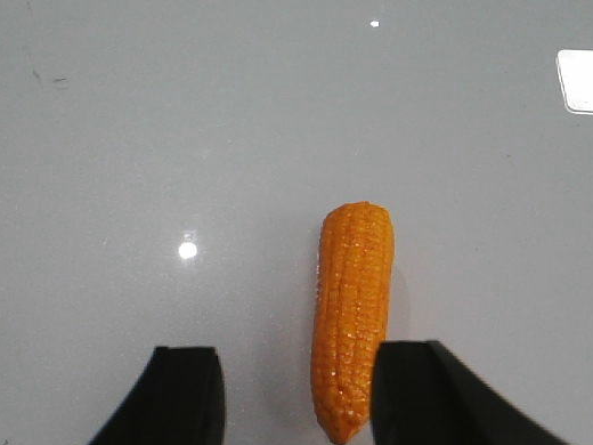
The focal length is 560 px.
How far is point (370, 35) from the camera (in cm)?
47.7
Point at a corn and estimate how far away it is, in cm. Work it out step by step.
Pixel: (351, 314)
Opposite edges: (342, 444), (360, 202)
Size in the image = √((360 - 342)² + (444 - 202)²) = 243 px
True size ≈ 13.4 cm
Depth = focal length × true size / size in the image = 560 × 13.4 / 243 = 30.9 cm
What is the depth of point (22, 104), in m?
0.443
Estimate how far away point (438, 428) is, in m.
0.088
